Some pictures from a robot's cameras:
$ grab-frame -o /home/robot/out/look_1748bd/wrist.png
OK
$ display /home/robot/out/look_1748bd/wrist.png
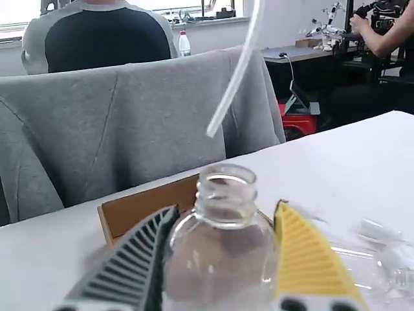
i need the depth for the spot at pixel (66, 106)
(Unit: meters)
0.45 m

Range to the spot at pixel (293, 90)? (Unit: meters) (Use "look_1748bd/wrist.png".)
1.75 m

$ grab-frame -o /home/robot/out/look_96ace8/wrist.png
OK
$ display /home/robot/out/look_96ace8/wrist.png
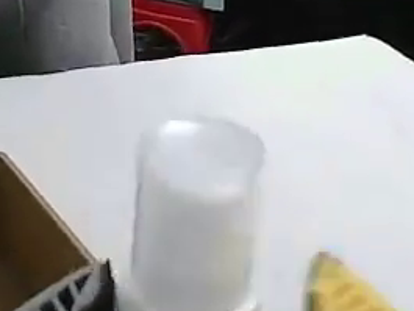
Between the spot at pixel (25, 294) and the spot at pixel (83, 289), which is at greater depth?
the spot at pixel (25, 294)

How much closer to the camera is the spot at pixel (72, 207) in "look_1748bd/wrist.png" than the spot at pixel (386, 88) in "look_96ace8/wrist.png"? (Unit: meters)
0.21 m

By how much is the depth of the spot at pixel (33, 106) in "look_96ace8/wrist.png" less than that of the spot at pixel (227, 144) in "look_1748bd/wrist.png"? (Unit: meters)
0.09 m

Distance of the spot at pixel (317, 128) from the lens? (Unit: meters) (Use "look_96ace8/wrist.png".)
0.56 m

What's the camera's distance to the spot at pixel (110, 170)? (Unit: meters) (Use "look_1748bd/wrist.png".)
0.51 m

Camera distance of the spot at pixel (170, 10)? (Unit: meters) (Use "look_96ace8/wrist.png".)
1.88 m

